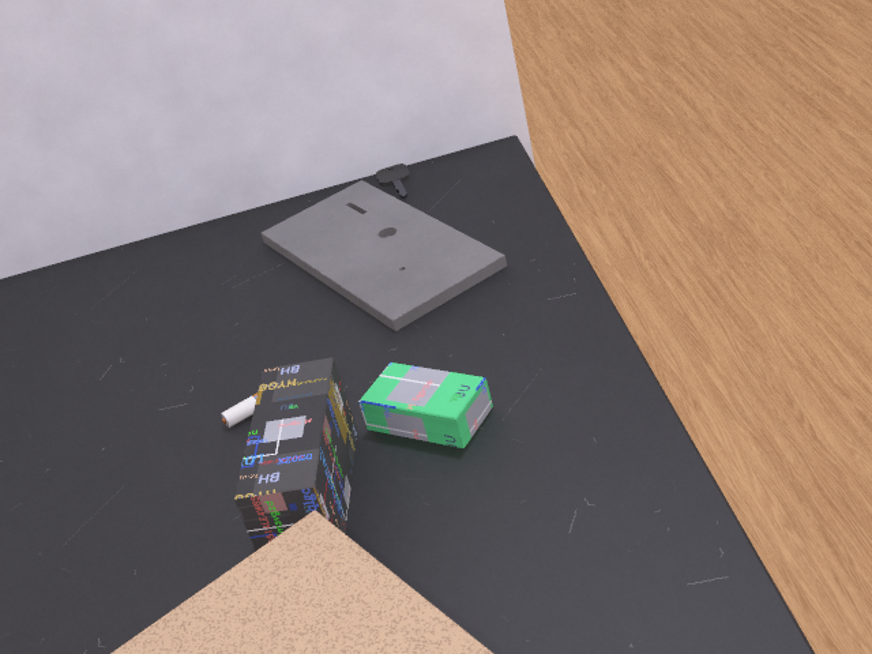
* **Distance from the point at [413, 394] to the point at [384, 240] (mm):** 212 mm
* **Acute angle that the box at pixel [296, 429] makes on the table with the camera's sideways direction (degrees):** 89 deg
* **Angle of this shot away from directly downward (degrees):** 56 deg
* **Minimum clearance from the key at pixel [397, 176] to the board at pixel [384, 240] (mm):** 10 mm
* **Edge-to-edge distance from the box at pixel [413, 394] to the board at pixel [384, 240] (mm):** 66 mm
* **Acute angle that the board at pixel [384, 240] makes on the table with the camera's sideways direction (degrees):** 54 deg
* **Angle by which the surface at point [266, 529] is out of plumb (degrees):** 0 deg
